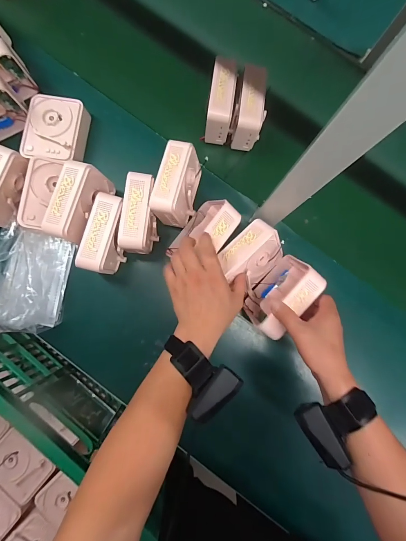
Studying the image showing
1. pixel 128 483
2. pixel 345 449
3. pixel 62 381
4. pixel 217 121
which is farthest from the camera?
pixel 62 381

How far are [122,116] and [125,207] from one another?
25.7 cm

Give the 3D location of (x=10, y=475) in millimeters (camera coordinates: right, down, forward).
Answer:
(-384, 405, 590)

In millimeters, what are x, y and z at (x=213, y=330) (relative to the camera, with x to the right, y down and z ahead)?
(14, 77, 370)

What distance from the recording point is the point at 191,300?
1.248ft

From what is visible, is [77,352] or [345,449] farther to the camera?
[77,352]

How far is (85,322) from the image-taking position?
1.684 ft

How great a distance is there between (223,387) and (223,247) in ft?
0.680

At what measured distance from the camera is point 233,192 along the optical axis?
1.719 feet

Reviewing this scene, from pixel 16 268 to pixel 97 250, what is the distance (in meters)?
0.184

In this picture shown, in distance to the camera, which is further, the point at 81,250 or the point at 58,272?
the point at 58,272

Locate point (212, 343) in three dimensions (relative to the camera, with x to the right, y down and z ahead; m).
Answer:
(0.013, 0.094, 0.369)

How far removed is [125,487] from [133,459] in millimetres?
23

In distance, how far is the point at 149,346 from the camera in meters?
0.507

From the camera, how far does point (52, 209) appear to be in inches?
16.30

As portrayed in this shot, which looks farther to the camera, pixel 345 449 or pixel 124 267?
pixel 124 267

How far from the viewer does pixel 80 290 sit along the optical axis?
514 millimetres

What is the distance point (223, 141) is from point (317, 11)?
0.398 metres

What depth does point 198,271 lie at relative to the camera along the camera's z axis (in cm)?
38.3

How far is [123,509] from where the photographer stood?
0.929 feet

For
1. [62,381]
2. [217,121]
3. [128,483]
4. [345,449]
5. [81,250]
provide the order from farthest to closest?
[62,381], [217,121], [81,250], [345,449], [128,483]

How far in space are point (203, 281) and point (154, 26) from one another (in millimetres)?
581

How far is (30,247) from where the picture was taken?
1.624 ft
